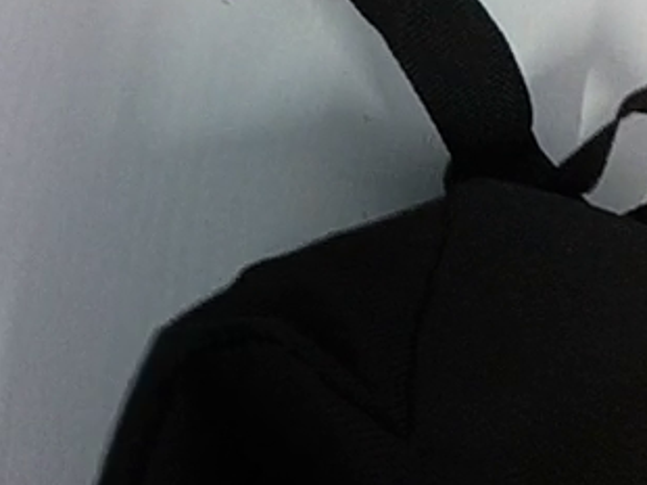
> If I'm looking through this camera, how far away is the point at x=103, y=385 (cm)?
17.4 cm
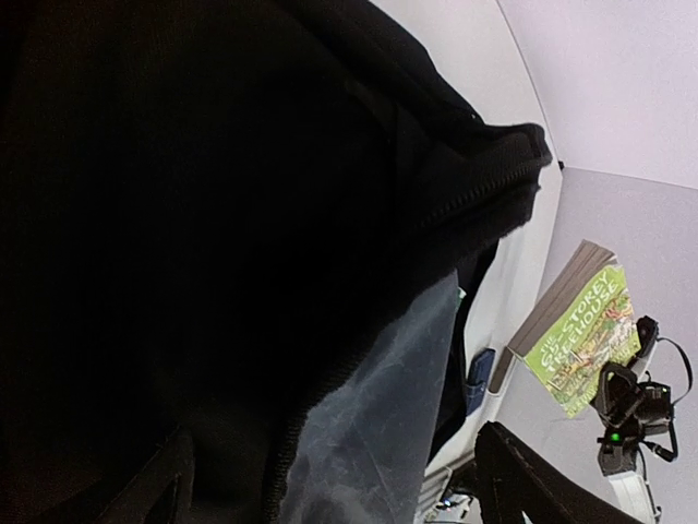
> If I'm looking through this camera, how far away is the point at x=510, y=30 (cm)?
46.3 cm
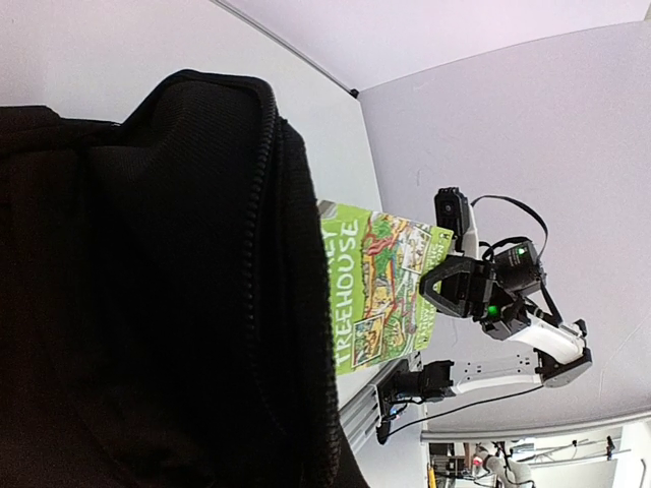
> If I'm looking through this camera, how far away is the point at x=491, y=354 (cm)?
81.3 cm
